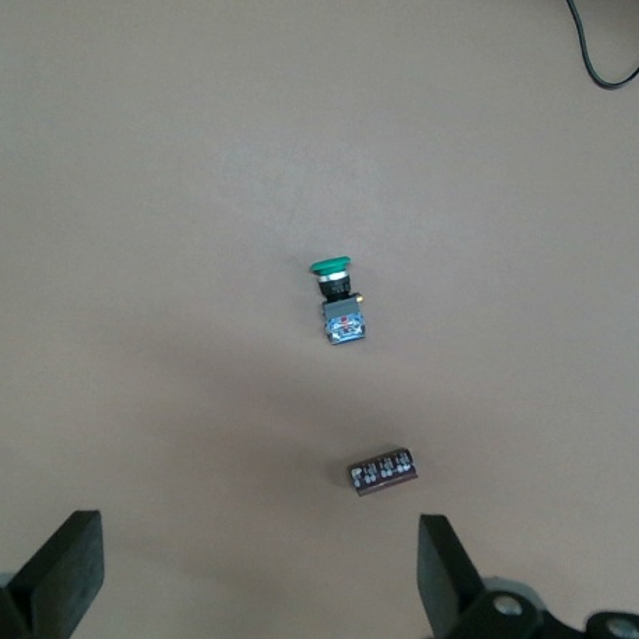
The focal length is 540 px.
The along-axis distance from the fingertips to the dark cylinder at (383, 474) works out to 13.6 inches.
The side of the gripper that the dark cylinder at (383, 474) is on is the right.
